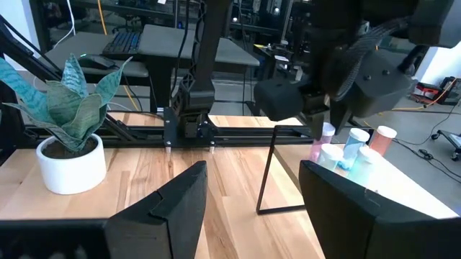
What distance lies between the plant and the tips of the gripper?
a. 141cm
b. 70cm
c. 35cm
c. 35cm
how much distance between gripper fingers and the white cap @ <357, 133>
a. 58cm
b. 29cm
b. 29cm
